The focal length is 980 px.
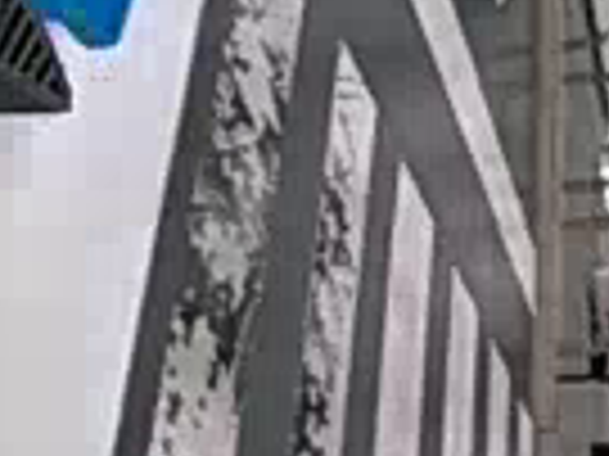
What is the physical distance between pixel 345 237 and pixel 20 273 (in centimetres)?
284.9

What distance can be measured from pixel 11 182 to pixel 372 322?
119.84 inches

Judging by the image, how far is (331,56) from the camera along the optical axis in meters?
3.488

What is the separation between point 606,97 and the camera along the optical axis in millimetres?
10207

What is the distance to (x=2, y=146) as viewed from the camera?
0.606 meters

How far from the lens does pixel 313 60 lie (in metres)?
3.290

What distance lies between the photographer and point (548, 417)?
6865mm

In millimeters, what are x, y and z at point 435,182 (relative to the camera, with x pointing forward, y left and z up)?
(4653, -630, 208)

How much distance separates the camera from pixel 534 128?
311.90 inches

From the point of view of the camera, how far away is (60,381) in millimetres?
632

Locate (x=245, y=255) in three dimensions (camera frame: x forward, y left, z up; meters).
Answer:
(2.674, 0.150, -0.078)

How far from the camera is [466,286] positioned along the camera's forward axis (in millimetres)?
5083

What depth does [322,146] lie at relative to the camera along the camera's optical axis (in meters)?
3.299

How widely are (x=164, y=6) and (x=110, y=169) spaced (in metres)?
0.164

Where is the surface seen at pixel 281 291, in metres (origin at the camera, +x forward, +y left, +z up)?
(2.865, 0.058, -0.188)

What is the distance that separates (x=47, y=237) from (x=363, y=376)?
9.552 feet
